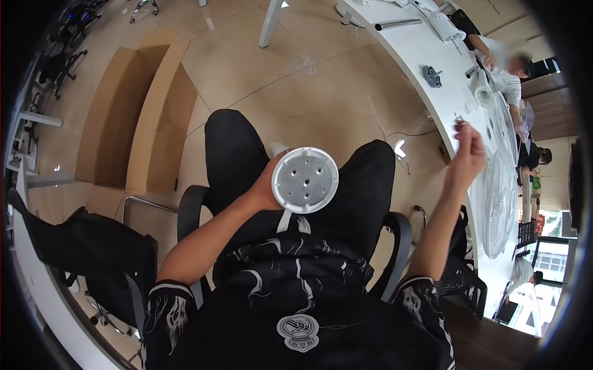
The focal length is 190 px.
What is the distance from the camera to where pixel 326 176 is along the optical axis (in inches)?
11.78

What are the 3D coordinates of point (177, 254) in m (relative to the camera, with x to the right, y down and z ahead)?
(-0.206, 0.120, 0.274)

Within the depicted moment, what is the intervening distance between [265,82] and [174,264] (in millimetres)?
1120

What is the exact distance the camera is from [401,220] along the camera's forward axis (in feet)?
1.538

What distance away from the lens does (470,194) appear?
0.420 metres

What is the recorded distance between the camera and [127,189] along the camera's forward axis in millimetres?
453

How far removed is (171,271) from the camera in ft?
0.836

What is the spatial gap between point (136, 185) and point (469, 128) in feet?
2.736

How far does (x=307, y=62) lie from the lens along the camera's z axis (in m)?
1.112

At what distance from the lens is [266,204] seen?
317mm

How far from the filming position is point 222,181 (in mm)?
451

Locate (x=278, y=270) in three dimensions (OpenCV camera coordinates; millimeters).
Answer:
(-31, 169, 351)

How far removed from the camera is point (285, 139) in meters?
1.081

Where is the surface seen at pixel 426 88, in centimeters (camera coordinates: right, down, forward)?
(38.0, -28.0, 39.1)
